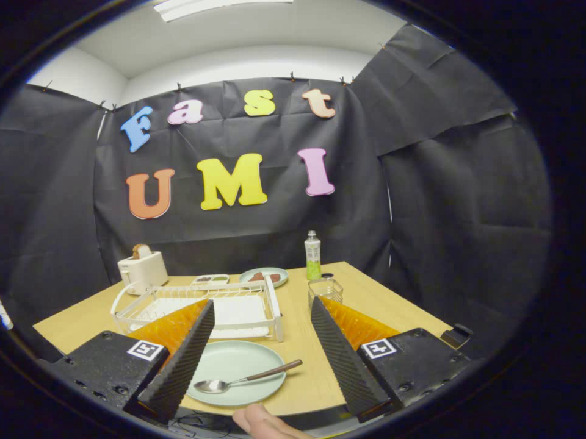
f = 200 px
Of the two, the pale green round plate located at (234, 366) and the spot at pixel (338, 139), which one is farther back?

I'd go with the spot at pixel (338, 139).

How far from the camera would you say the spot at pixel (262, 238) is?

About 37.3 inches.

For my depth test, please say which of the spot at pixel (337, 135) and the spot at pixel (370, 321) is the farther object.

The spot at pixel (337, 135), I'd say.

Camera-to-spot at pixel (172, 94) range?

Approximately 32.4 inches.

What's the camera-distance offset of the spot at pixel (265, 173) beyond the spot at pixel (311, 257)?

Just about 8.9 inches.

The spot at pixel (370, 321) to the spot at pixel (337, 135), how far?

roughly 43.2 inches

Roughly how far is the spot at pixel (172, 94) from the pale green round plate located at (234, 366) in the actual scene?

The distance is about 59.7 inches.

